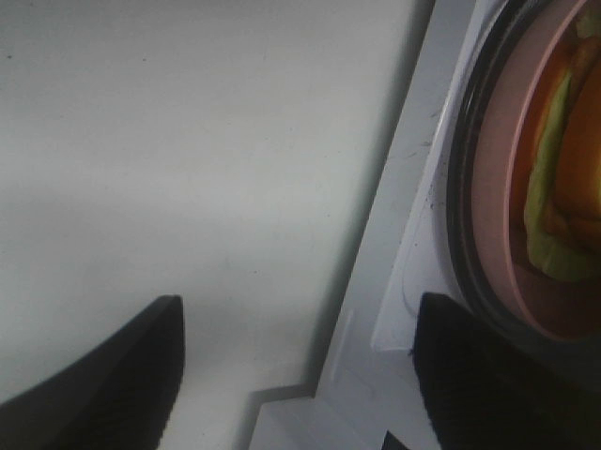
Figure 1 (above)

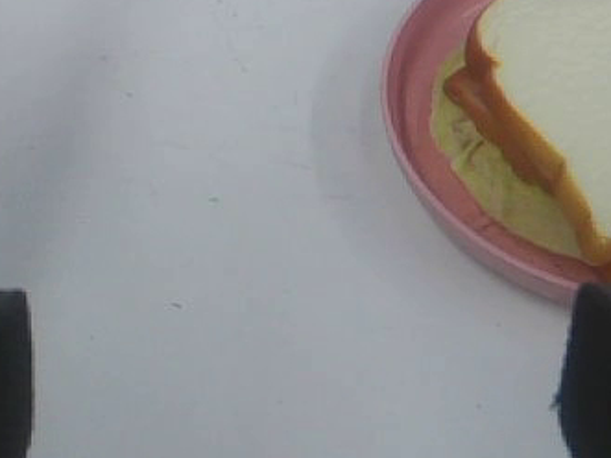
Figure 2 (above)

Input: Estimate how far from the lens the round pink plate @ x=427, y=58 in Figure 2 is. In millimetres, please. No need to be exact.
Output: 441
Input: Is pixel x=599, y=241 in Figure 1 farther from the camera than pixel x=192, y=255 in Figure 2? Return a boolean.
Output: False
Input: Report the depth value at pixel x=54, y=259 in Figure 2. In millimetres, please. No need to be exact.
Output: 417
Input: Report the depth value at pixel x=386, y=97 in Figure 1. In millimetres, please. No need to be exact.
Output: 271
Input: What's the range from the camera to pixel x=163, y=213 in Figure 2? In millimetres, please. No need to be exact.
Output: 425
